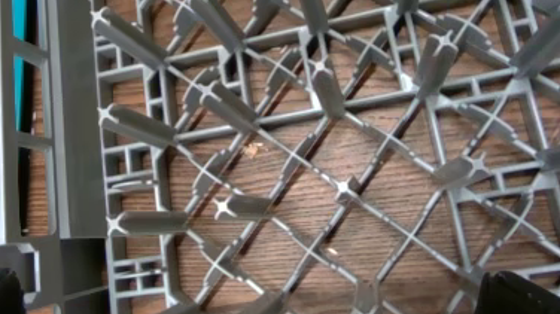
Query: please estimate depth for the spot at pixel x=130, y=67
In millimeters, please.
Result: I'd say 312 millimeters.
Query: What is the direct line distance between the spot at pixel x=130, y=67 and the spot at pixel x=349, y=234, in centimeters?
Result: That's roughly 17.5 centimeters.
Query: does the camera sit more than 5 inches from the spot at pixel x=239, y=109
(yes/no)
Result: Yes
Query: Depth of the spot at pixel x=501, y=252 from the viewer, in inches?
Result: Roughly 10.5 inches.
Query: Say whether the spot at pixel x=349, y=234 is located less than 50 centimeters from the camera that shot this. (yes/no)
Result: Yes
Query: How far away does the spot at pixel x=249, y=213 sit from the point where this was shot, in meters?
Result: About 0.238 meters.
